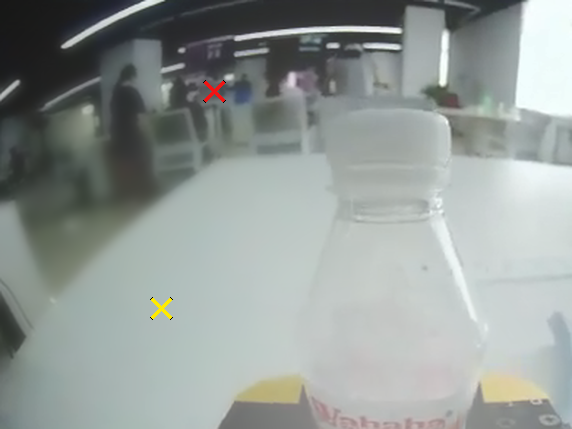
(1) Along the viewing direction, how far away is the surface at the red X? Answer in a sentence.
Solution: Relative to the camera, the surface at the red X sits at a depth of 3.15 meters.
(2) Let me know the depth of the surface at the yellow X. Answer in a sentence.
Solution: The scene depth at the surface at the yellow X is 0.30 meters.
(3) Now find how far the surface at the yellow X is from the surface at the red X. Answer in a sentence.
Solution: The segment joining the surface at the red X and the surface at the yellow X has a length of 3.26 meters.
